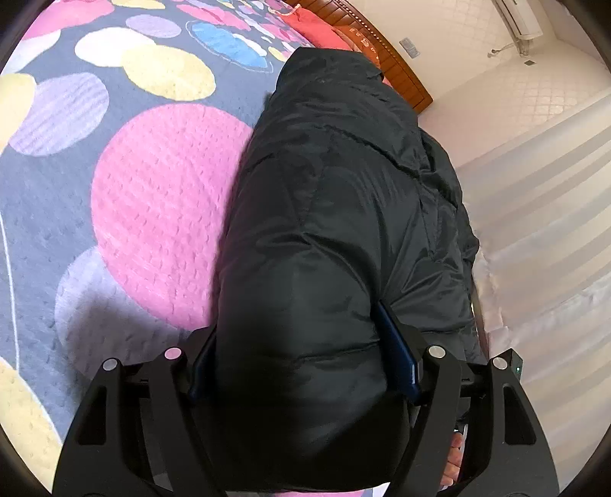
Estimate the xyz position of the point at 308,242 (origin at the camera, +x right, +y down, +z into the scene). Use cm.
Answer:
(0.1, -0.1, 7.9)

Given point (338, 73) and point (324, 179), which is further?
point (338, 73)

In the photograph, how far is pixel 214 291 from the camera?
0.112m

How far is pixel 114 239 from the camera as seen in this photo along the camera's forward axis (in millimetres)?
81

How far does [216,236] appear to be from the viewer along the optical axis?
126 millimetres

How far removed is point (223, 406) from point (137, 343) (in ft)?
0.150

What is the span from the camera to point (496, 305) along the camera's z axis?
23.49 inches

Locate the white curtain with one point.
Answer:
[542,213]

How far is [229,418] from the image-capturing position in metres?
0.062

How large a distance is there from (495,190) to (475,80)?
1.196 metres

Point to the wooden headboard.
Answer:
(386,50)

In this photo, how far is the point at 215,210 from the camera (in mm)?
132

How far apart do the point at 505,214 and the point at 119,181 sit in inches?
42.57

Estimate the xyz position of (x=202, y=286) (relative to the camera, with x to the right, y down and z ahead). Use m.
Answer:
(-0.053, 0.020, 0.108)

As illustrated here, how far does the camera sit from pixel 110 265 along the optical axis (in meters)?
0.076

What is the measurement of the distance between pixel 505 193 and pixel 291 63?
1.001 meters

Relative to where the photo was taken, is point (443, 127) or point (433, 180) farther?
point (443, 127)

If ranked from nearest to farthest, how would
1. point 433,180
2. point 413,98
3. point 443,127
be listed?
point 433,180, point 443,127, point 413,98

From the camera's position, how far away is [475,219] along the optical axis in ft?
2.626
